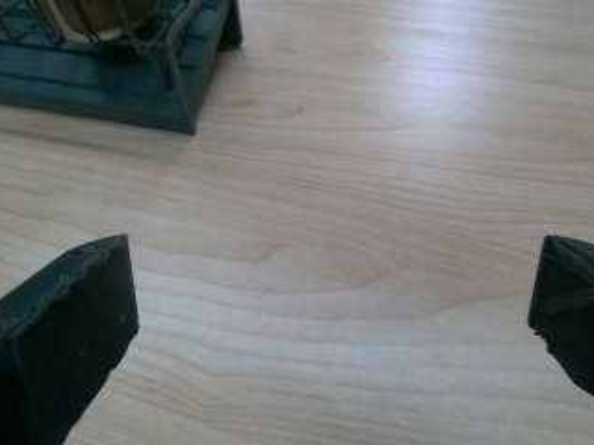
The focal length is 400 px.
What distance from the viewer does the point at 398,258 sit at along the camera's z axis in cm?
19.1

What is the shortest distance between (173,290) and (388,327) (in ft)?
0.324

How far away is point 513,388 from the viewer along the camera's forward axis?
0.158m

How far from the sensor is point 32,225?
8.35 inches

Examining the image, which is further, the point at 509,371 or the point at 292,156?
the point at 292,156

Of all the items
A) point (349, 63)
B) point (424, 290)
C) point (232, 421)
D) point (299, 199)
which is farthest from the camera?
point (349, 63)

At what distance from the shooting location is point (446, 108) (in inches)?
9.62

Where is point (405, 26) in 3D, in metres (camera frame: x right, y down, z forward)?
(0.080, -0.144, 0.294)

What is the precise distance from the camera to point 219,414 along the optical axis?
0.158 metres

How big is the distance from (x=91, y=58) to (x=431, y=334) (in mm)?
251

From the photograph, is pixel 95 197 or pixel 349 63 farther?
pixel 349 63

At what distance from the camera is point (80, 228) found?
21.0 centimetres

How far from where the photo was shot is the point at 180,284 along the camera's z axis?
0.189 meters

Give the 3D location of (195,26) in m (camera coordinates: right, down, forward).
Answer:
(-0.062, -0.120, 0.247)

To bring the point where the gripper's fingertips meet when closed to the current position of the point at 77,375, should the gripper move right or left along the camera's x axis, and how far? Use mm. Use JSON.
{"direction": "left", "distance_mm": 46}

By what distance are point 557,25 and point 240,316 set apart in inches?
11.79

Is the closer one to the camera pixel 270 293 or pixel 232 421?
pixel 232 421

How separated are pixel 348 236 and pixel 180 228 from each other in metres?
0.085

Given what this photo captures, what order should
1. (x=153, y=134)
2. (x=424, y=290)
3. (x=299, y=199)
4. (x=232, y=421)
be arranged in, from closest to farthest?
(x=232, y=421)
(x=424, y=290)
(x=299, y=199)
(x=153, y=134)

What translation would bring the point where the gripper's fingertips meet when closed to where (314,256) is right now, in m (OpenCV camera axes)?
(-0.001, 0.010, 0.081)

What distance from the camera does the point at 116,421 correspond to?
15.8 centimetres

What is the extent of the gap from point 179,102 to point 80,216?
0.083 meters

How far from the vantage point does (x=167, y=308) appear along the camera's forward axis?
0.600ft

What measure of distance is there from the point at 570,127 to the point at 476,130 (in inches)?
2.14

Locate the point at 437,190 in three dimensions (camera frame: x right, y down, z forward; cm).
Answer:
(7.4, -1.7, 21.1)

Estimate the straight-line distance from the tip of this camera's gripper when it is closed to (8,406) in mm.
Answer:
77

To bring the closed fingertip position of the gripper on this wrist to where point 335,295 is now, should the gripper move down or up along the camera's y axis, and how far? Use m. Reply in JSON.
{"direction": "down", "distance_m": 0.027}
